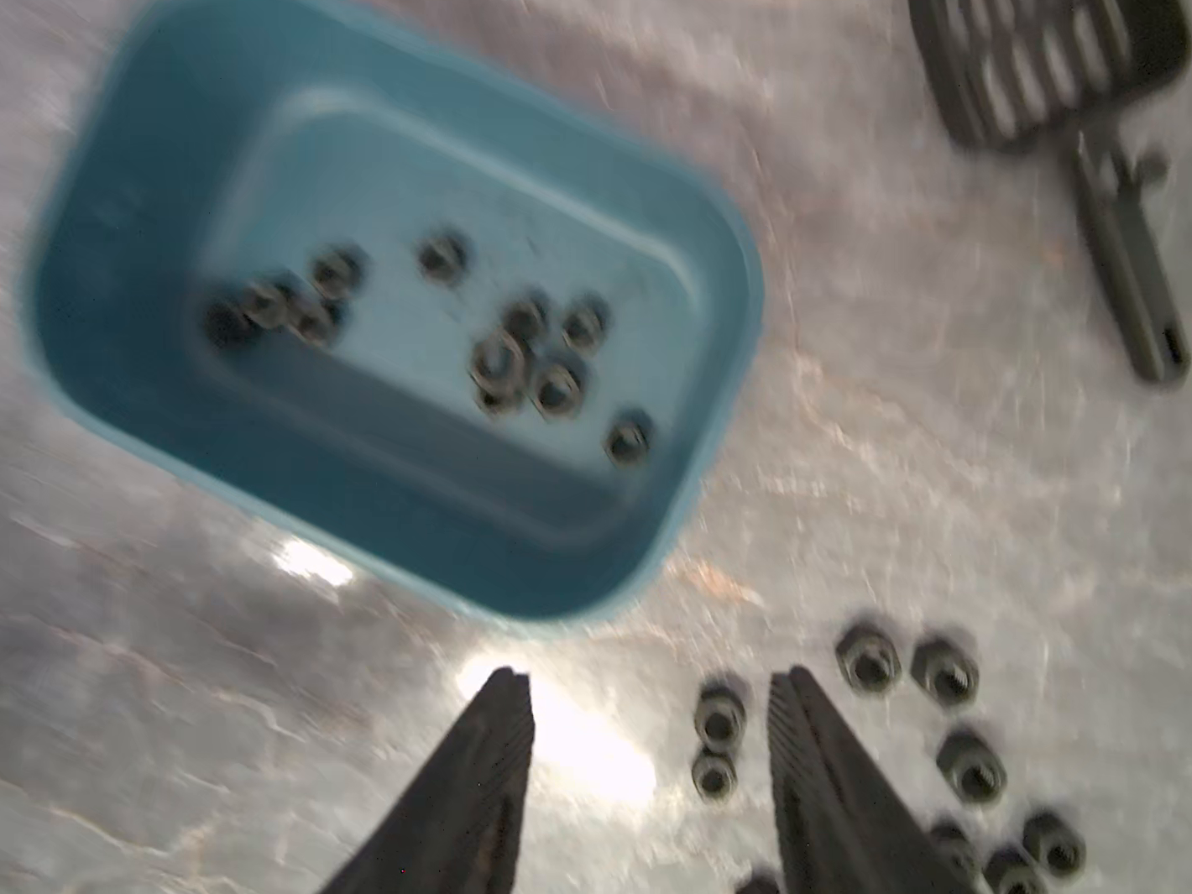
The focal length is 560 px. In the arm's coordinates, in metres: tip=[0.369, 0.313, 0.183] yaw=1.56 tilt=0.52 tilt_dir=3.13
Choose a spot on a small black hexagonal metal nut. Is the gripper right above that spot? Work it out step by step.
Small black hexagonal metal nut: at (945, 675)
Going straight down, the gripper lands at: (644, 559)
Error right in the image ≈ 0.138 m
Error up in the image ≈ -0.062 m
Image right, in the arm's axes = (cos(yaw), sin(yaw)) = (cos(1.56), sin(1.56)) = (0.011, 1.000)
Image up, in the arm's axes = (-sin(yaw), cos(yaw)) = (-1.000, 0.011)
Move = error right × image right + error up × image up = 0.138 × (0.011, 1.000) + (-0.062) × (-1.000, 0.011) = (0.064, 0.137) m
Goal = tip + move = (0.369, 0.313) + (0.064, 0.137) = (0.433, 0.450) m
Distance to move = √(0.064² + 0.137²) = 0.151 m
Lined up (within 0.02 m)? 0.151 ≥ 0.02, so no
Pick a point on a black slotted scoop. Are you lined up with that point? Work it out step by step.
Black slotted scoop: at (1046, 7)
Going straight down, the gripper lands at: (644, 559)
Error right in the image ≈ 0.167 m
Error up in the image ≈ 0.209 m
Image right, in the arm's axes = (cos(yaw), sin(yaw)) = (cos(1.56), sin(1.56)) = (0.011, 1.000)
Image up, in the arm's axes = (-sin(yaw), cos(yaw)) = (-1.000, 0.011)
Move = error right × image right + error up × image up = 0.167 × (0.011, 1.000) + 0.209 × (-1.000, 0.011) = (-0.207, 0.169) m
Goal = tip + move = (0.369, 0.313) + (-0.207, 0.169) = (0.162, 0.482) m
Distance to move = √((-0.207)² + 0.169²) = 0.267 m
Lined up (within 0.02 m)? 0.267 ≥ 0.02, so no
